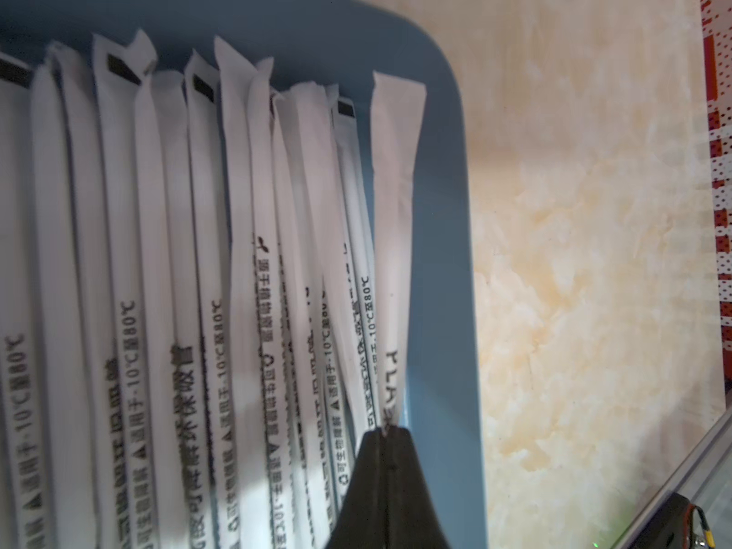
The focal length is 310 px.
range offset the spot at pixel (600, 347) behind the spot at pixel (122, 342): 0.123 metres
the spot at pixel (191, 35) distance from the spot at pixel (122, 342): 0.090 metres
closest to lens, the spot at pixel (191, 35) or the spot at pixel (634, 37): The spot at pixel (191, 35)
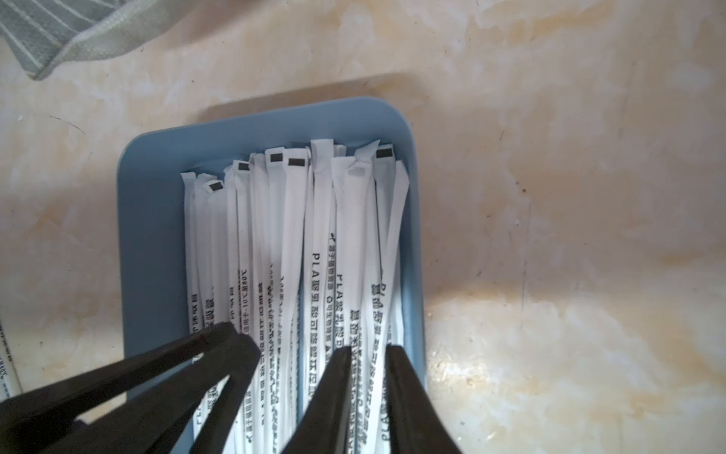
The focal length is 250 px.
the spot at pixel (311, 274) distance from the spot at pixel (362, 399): 0.079 metres
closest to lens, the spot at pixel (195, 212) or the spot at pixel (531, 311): The spot at pixel (531, 311)
